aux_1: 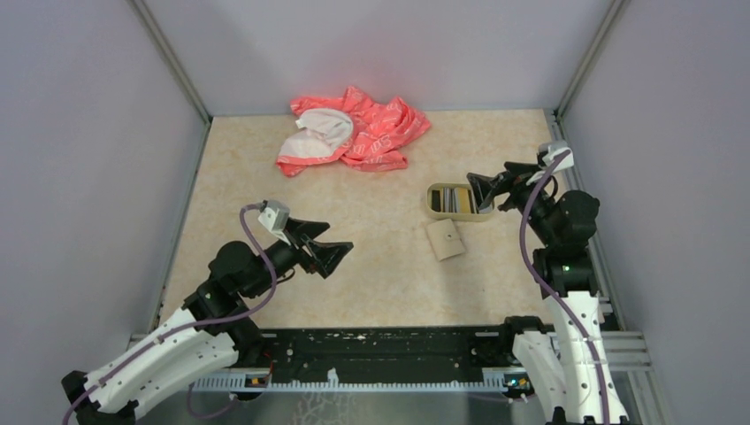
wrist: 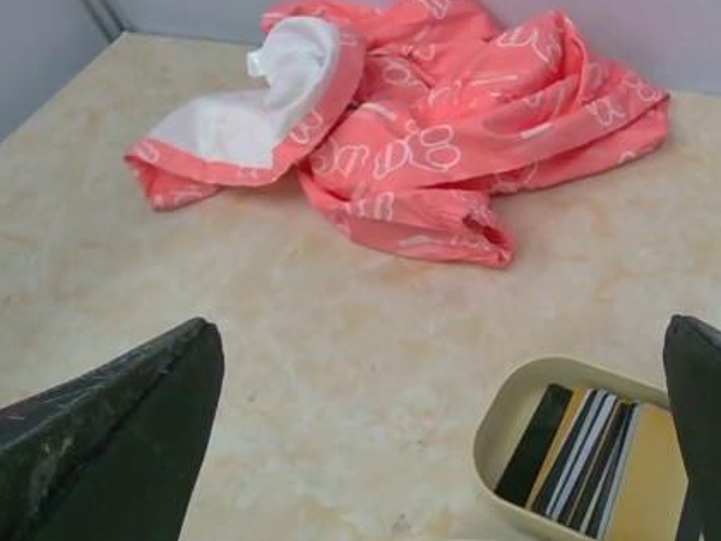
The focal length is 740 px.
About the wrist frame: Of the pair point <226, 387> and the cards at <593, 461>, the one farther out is point <226, 387>.
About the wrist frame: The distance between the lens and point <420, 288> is 23 in.
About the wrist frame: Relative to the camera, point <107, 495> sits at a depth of 4 in.
